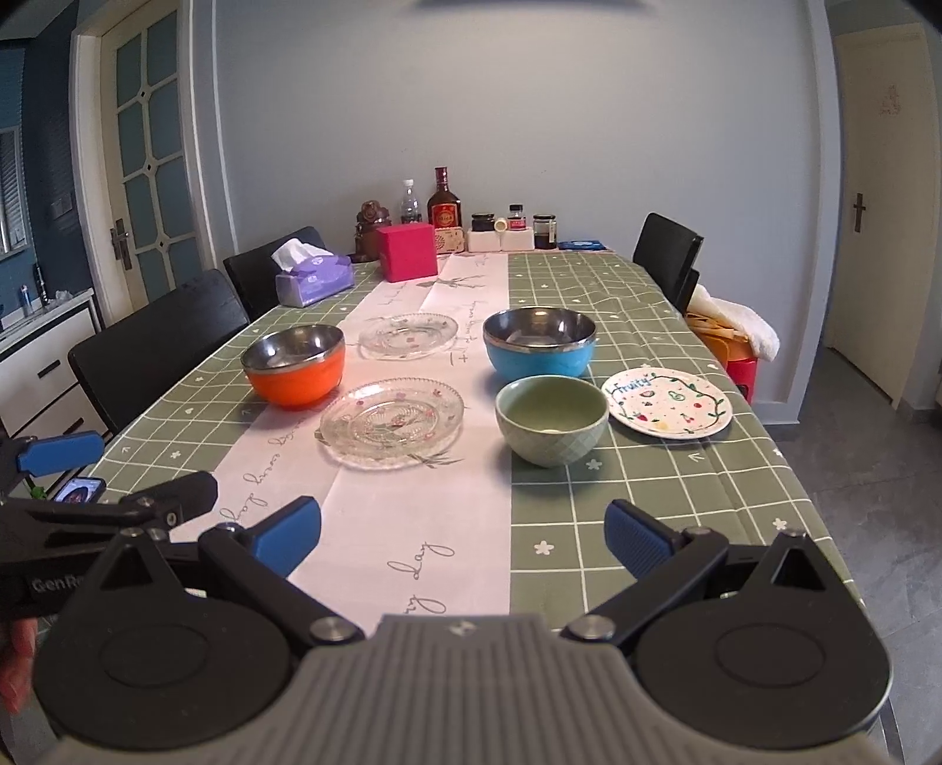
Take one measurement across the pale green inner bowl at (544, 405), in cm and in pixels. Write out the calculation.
Actual size ≈ 9.9 cm
Edges: (497, 404), (607, 404)
Size in pixels = 607 - 497 = 110 px
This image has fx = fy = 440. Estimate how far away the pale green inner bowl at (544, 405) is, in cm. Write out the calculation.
Depth = focal length × actual size / size in pixels = 440 × 9.9 / 110 = 39.6 cm
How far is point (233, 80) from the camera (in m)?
1.069
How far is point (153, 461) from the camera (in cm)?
42.1
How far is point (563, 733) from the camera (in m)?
0.037
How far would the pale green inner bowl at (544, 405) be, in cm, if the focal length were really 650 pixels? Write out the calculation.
Depth = focal length × actual size / size in pixels = 650 × 9.9 / 110 = 58.5 cm
